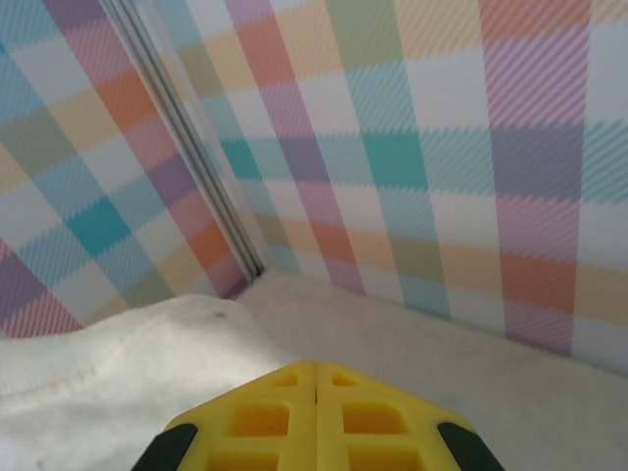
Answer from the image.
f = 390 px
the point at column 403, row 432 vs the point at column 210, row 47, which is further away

the point at column 210, row 47

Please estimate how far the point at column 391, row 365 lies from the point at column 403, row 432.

59.1 cm

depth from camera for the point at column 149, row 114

76.3 cm

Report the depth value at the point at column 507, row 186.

45.3 cm

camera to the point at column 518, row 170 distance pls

43.3 cm

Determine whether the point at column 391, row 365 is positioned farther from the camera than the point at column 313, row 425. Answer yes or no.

yes

